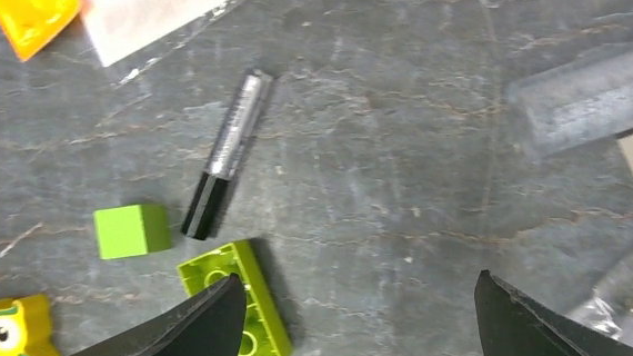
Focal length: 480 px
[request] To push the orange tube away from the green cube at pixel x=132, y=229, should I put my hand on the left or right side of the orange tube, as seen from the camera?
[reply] right
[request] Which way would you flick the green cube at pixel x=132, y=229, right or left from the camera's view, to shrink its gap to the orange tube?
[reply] left
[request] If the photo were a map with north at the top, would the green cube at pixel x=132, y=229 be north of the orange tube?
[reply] no
